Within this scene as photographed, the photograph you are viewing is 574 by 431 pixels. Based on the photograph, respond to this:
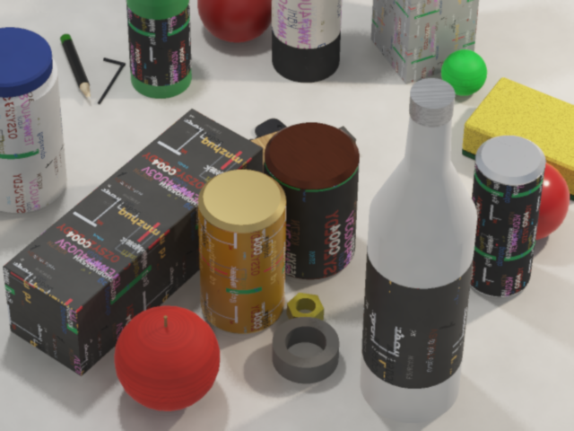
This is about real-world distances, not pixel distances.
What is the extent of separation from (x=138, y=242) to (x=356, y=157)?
18.0cm

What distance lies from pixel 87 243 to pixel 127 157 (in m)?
0.188

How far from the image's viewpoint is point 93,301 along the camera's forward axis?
1634 millimetres

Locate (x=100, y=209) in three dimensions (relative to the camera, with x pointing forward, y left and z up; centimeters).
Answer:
(169.2, 14.4, 0.5)

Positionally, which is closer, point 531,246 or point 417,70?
point 531,246

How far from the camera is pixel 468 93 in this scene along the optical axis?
1883 millimetres

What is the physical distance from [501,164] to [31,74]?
370mm

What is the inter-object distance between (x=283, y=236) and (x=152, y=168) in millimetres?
136

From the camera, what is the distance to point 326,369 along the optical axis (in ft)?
5.470

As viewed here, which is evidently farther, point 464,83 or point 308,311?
point 464,83

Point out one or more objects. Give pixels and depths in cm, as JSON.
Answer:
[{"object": "pencil", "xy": [75, 65], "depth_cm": 190.6}]

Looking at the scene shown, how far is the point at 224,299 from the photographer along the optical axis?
1.675m

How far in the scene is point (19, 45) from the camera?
1.721 meters

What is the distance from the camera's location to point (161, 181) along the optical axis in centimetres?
171.4

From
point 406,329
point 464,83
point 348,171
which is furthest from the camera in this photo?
point 464,83

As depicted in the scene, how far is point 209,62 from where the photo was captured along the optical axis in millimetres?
1924

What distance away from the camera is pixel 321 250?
5.633ft

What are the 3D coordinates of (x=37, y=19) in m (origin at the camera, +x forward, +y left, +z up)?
(1.962, 0.224, 0.176)
